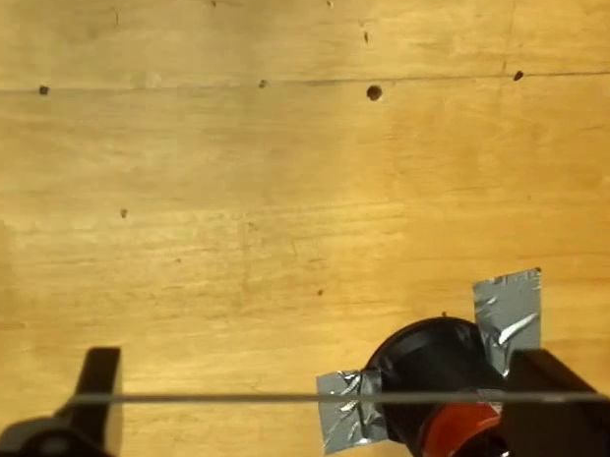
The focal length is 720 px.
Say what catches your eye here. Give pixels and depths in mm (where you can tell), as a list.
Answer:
- table [178, 299]: 464 mm
- brown cup [455, 434]: 446 mm
- band [225, 399]

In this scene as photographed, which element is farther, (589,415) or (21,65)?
(21,65)

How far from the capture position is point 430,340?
51.4cm

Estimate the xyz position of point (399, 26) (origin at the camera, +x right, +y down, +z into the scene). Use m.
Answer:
(0.053, -0.117, 0.444)

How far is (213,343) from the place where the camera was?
18.99 inches

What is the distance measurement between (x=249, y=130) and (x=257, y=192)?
0.130ft

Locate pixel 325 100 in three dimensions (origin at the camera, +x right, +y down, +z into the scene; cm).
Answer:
(1.1, -7.6, 44.7)

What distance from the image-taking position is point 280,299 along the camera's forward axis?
1.591 feet

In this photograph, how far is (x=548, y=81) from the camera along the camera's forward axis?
48.3 cm

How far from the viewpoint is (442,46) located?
45.6 cm

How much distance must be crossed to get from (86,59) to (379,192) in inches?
7.88

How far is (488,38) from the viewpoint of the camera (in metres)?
0.46

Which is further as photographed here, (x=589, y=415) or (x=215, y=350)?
(x=215, y=350)

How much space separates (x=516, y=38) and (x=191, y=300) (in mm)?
253

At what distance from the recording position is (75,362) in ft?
1.51

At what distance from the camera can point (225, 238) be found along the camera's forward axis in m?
0.46

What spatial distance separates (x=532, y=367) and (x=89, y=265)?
13.20 inches
